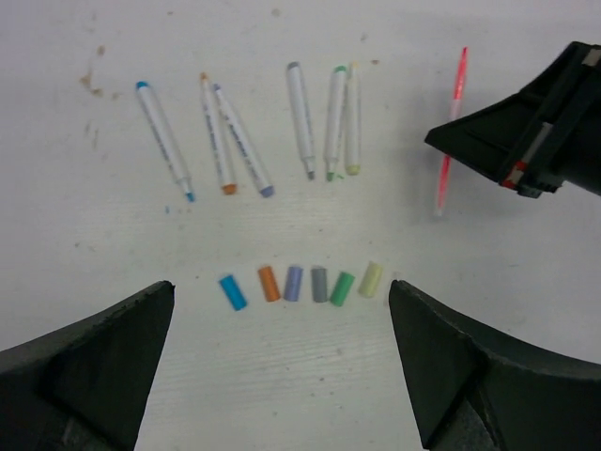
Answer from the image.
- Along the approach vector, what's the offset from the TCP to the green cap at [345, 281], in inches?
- 4.2 inches
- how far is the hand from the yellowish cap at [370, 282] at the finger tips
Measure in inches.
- 8.3 inches
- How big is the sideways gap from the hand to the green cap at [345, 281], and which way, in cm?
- 4.4 centimeters right
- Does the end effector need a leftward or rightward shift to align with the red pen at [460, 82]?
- right
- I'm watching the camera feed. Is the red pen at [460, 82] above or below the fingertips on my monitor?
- above
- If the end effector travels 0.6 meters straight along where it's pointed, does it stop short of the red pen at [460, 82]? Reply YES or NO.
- NO
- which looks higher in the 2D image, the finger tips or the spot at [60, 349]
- the finger tips
